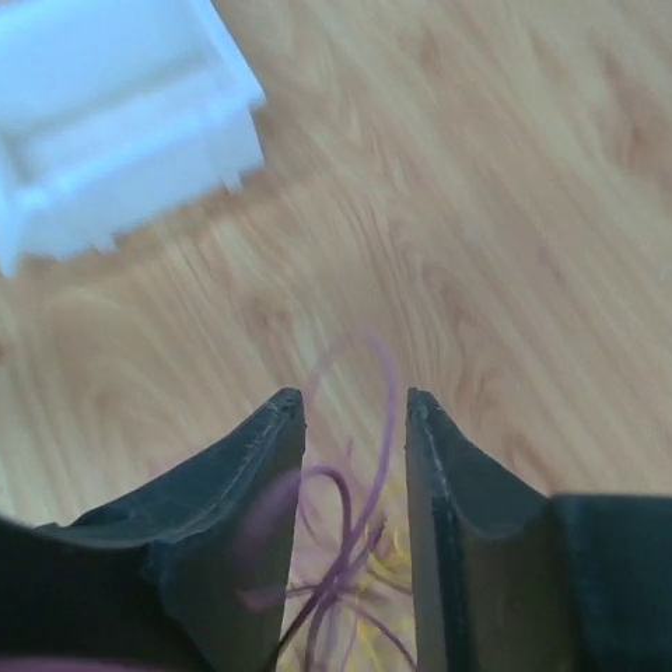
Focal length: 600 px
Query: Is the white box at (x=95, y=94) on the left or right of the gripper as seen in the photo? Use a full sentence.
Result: From the hand's current position, the white box at (x=95, y=94) is to the left.
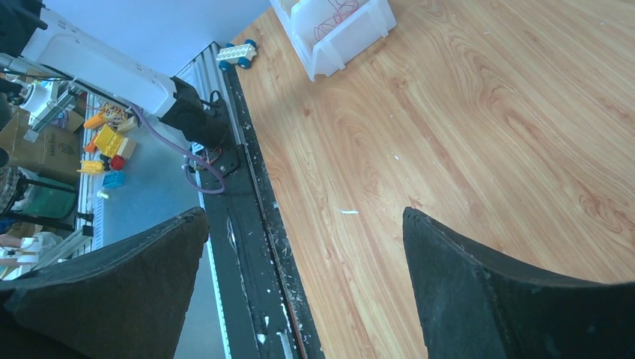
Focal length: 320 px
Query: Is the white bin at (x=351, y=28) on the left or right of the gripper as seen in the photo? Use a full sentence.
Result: From the hand's current position, the white bin at (x=351, y=28) is to the right.
